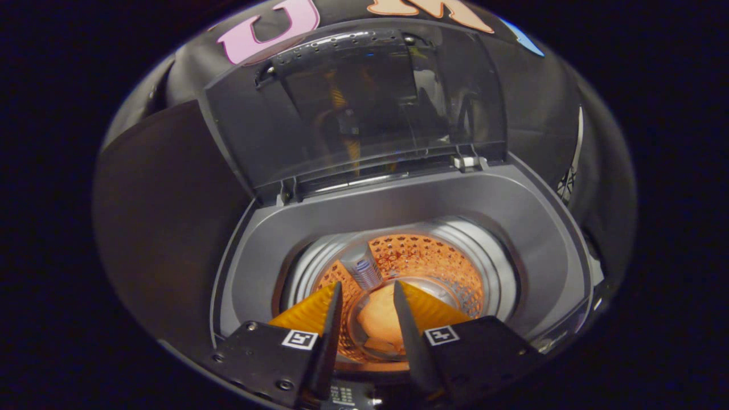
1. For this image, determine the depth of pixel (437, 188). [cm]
19.9 cm
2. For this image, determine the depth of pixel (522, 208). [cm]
15.3 cm
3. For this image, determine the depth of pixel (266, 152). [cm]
19.7 cm
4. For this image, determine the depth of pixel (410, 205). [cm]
21.8 cm
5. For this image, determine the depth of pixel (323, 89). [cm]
14.7 cm
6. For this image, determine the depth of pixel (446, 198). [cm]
20.9 cm
